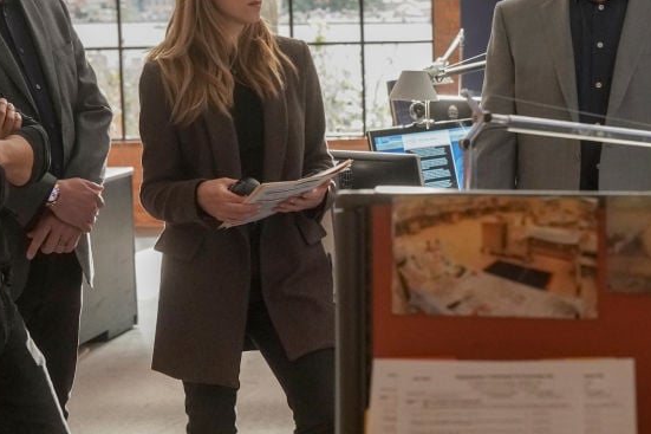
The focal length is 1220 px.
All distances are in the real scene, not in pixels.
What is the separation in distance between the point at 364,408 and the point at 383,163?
1664mm

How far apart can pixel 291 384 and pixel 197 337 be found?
207mm

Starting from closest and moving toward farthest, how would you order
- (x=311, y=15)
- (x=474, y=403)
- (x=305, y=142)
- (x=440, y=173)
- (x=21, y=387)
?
1. (x=474, y=403)
2. (x=21, y=387)
3. (x=305, y=142)
4. (x=440, y=173)
5. (x=311, y=15)

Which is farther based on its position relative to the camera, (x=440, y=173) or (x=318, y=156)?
(x=440, y=173)

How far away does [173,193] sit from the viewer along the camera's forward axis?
236 cm

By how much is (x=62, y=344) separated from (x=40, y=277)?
0.16 meters

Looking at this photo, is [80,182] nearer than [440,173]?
Yes

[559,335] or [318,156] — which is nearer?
[559,335]

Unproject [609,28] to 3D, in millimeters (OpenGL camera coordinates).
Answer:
(512, 339, -2208)

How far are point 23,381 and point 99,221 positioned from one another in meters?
3.32

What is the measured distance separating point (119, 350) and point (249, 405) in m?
1.15

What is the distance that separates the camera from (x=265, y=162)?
96.0 inches

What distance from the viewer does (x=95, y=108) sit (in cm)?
261

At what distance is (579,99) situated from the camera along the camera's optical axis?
2210 mm

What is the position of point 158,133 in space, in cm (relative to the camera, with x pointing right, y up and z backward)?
(-33, 17, -242)

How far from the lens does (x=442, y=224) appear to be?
3.90 feet

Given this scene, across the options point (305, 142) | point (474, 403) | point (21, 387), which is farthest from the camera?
point (305, 142)

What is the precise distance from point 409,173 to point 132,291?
10.6ft

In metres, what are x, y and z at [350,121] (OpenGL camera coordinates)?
(0.19, 0.75, -9.55)

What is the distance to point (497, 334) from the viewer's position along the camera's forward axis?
120 cm

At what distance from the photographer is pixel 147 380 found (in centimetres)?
491

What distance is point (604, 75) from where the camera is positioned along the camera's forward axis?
220 centimetres

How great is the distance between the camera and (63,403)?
2.60 meters
